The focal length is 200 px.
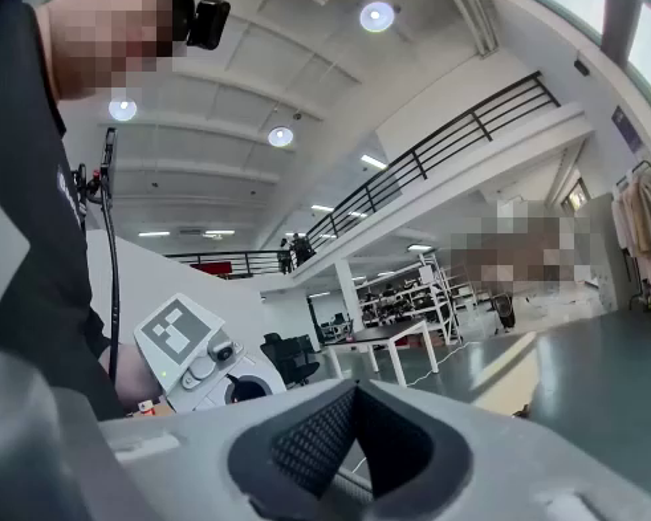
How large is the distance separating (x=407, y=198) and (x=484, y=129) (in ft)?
5.653

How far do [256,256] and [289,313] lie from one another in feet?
7.329

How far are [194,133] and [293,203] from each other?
11.144 ft

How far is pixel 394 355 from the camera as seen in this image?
175.6cm

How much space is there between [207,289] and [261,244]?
487.9 cm

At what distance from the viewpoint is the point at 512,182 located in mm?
2821

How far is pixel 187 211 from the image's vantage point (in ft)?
21.416

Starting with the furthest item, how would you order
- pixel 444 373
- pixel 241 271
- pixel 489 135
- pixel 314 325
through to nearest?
pixel 314 325 > pixel 241 271 > pixel 489 135 > pixel 444 373

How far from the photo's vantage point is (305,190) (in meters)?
5.833

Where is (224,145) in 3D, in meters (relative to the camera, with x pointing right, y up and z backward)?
(-2.786, 3.114, -4.939)

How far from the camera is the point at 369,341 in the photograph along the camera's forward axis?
199.2 centimetres

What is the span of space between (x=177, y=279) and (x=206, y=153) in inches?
143.63

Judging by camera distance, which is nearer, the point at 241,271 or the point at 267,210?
the point at 241,271

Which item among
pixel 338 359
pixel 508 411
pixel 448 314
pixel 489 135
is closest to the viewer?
pixel 508 411

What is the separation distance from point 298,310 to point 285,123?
5799 mm

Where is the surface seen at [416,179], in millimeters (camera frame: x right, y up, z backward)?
(1625, 1519, -3304)

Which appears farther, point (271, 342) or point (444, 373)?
point (271, 342)

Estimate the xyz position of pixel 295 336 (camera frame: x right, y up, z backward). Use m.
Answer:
(-1.089, -2.558, -6.583)

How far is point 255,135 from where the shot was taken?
189.93 inches

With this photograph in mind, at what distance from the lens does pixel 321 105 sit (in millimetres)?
4406

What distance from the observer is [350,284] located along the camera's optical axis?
461.7cm

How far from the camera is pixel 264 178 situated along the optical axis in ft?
20.995
